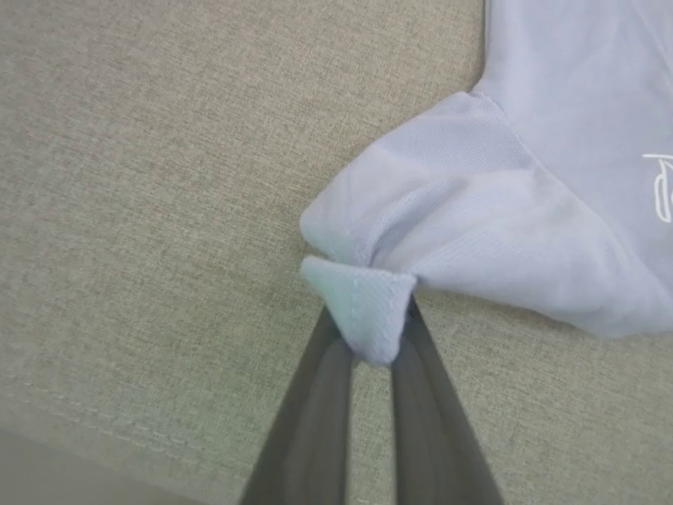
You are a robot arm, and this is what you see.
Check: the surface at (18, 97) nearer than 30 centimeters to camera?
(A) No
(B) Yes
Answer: (B) Yes
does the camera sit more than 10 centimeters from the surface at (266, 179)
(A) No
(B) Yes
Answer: (B) Yes
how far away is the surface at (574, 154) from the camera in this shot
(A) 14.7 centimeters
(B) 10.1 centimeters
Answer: (A) 14.7 centimeters
